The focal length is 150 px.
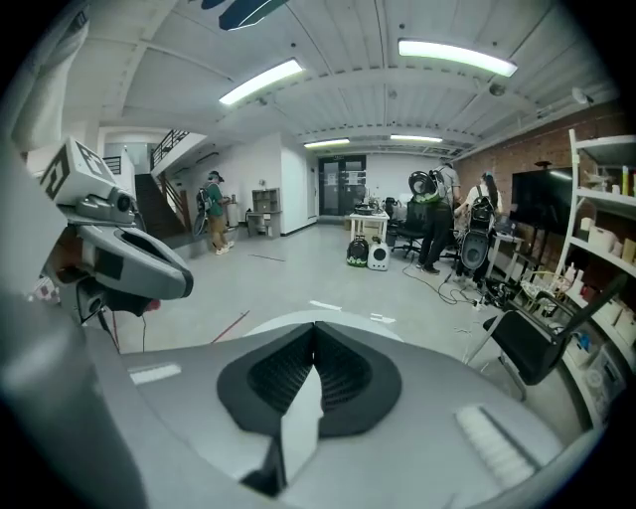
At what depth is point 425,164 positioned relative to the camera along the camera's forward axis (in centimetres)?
382.2

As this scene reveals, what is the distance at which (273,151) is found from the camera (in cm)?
332.5

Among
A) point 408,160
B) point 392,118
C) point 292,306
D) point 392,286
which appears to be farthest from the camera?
point 408,160

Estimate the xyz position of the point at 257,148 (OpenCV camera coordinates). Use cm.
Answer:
(-155.5, -276.1, 341.9)

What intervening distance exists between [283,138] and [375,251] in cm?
350.0

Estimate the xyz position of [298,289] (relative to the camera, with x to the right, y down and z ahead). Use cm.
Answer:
(-20.3, 44.1, 171.3)

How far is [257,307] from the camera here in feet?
4.597

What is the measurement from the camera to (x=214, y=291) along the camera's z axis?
5.251ft

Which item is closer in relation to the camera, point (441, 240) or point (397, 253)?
point (441, 240)

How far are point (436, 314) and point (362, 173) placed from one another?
4.847m

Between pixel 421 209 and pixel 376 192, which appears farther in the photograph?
pixel 376 192

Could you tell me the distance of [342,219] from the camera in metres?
5.442

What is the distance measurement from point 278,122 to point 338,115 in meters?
1.325

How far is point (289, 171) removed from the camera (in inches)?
146.58

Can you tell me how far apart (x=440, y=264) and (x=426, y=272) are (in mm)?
532

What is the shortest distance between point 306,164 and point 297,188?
0.964m

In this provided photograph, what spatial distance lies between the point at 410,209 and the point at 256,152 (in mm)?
4012

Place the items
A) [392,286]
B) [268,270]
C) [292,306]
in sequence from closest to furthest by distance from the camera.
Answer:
[292,306]
[392,286]
[268,270]

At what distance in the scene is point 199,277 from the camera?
1.887 metres

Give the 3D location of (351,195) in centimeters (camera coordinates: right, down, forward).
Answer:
(124.4, -200.2, 507.0)

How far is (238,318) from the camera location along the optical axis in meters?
1.236

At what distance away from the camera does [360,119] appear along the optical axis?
2653 millimetres

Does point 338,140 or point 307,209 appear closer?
point 338,140
